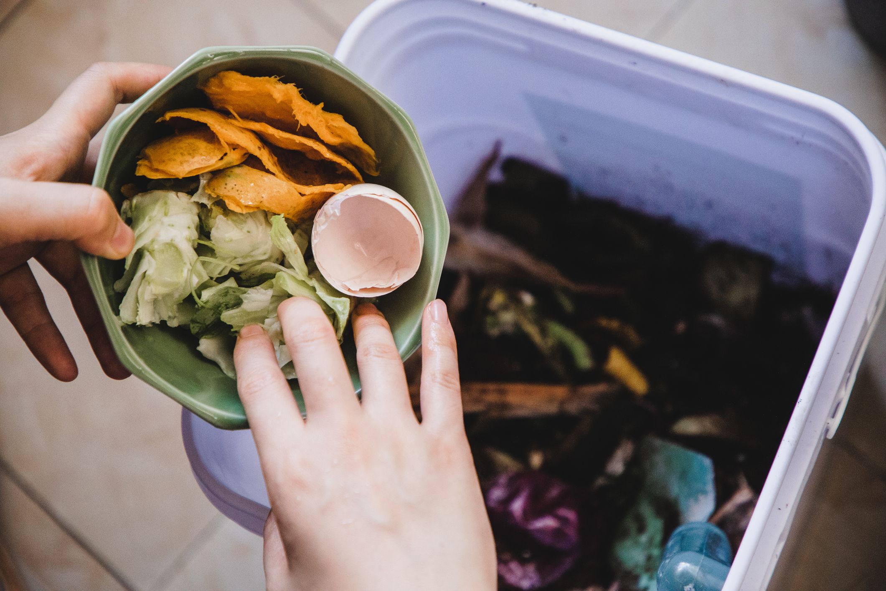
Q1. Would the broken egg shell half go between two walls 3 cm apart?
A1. No

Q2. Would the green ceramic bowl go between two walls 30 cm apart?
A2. Yes

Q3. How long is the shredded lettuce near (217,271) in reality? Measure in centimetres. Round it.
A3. 10 cm

